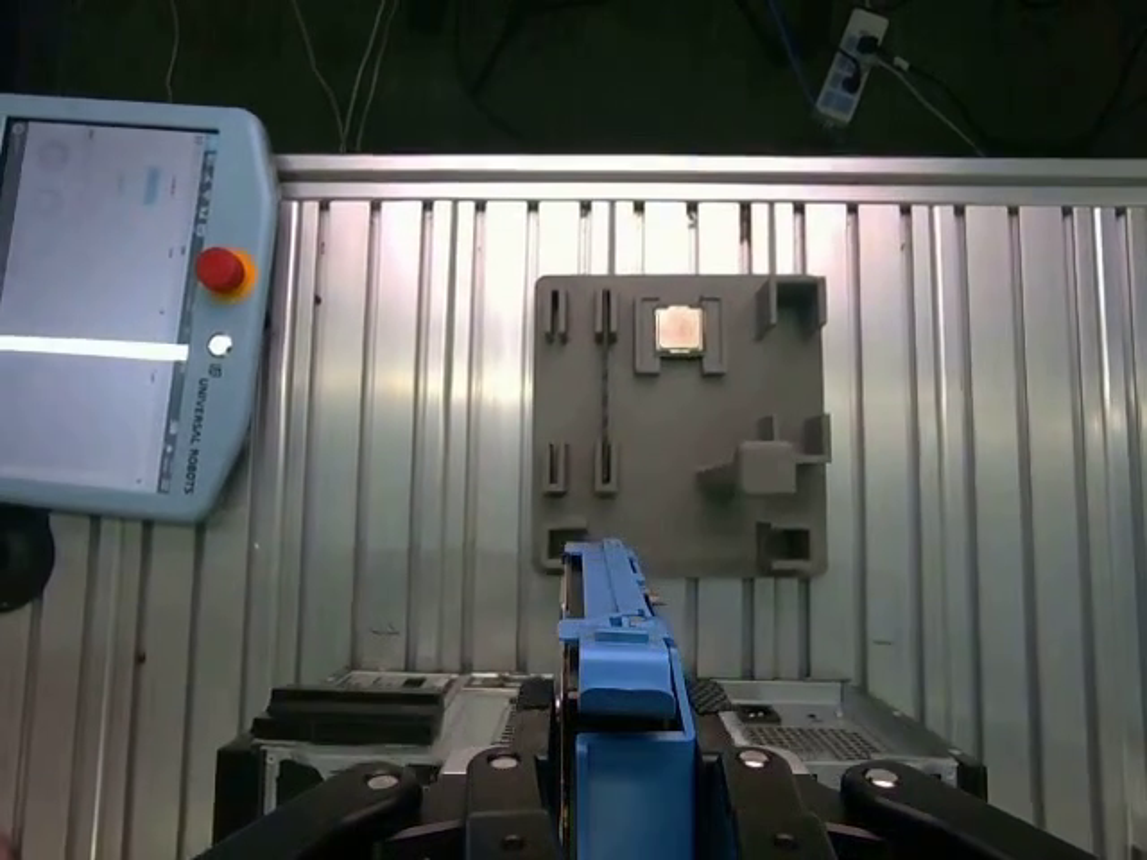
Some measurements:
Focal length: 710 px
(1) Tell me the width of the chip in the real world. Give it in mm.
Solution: The true width of the chip is 32 mm.
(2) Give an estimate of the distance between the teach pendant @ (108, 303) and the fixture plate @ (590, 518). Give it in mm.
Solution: The direct distance between the teach pendant and the fixture plate works out to 377 mm.
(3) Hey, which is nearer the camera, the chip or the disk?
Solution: Depth-wise, of the chip and the disk, the nearer is the disk.
